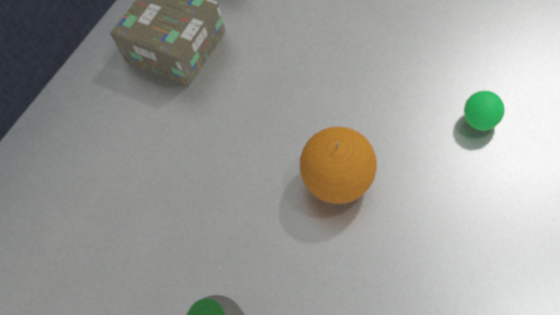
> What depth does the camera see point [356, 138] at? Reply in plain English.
From the lens, point [356, 138] is about 63.1 cm away.
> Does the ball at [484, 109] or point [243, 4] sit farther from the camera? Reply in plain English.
Given the ball at [484, 109] and point [243, 4], the farther one from the lens is point [243, 4].
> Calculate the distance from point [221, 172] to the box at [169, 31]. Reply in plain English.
The segment joining point [221, 172] and the box at [169, 31] has a length of 18.0 cm.
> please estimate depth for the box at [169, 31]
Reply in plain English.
The scene depth at the box at [169, 31] is 73.6 cm.
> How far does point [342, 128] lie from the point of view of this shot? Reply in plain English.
The image puts point [342, 128] at a depth of 64.2 cm.
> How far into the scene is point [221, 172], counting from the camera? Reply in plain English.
Point [221, 172] lies at roughly 70.8 cm from the camera.
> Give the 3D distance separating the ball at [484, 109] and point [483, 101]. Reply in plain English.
Going straight from the ball at [484, 109] to point [483, 101] covers 0.9 cm.
